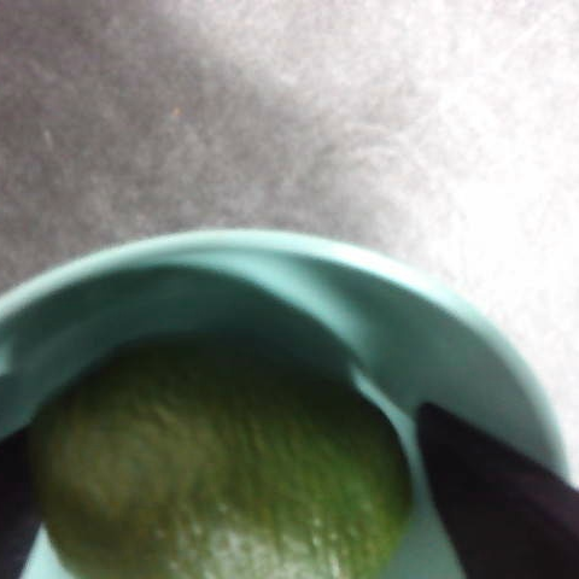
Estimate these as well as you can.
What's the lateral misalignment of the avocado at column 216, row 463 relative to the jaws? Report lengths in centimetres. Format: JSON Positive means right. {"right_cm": -0.6}
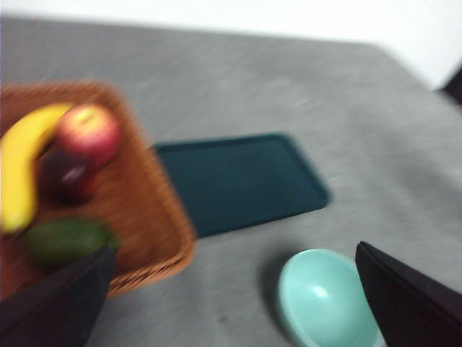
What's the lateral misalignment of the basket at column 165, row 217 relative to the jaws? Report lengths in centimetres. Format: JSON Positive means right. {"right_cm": -7.9}
